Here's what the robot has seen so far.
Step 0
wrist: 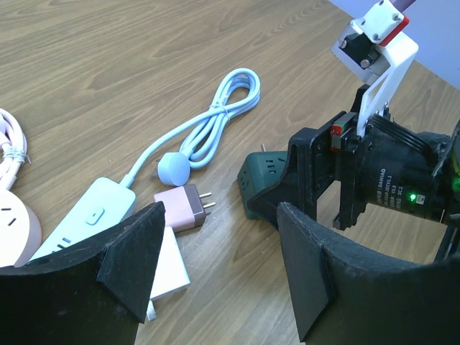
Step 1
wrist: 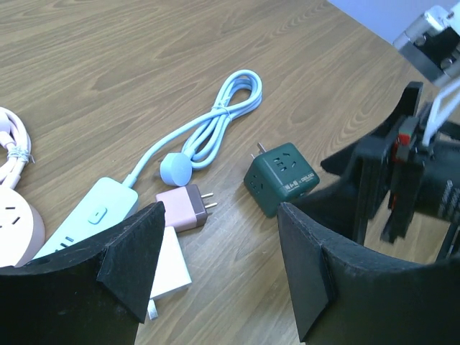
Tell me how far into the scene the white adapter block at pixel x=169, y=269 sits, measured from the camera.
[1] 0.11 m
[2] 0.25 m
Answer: 2
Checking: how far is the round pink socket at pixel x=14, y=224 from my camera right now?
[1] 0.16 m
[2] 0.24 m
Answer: 2
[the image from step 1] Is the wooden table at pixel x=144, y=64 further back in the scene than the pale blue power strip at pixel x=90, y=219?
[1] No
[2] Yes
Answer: 2
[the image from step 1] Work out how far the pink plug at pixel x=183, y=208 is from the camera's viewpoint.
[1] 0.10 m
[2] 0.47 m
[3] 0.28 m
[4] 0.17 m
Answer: 3
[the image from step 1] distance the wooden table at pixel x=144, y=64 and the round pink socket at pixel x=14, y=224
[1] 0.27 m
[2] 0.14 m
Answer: 1
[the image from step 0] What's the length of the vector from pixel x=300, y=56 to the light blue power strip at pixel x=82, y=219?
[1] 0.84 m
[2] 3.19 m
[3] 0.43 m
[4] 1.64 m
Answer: 3
